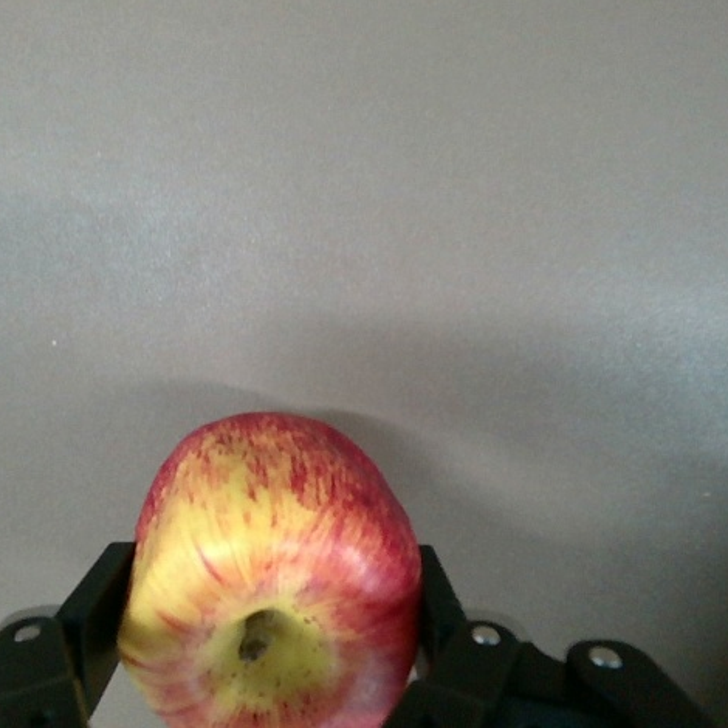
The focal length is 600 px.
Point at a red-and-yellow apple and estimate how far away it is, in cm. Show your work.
Position in the image: (274, 607)
Edges: (132, 570), (420, 570)
Apparent size = 420 − 132 = 288 px
Actual size ≈ 6.0 cm
Depth = focal length × actual size / apparent size = 600 × 6.0 / 288 = 12.5 cm
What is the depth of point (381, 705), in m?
0.123
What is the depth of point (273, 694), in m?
0.120
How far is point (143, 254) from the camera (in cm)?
18.9
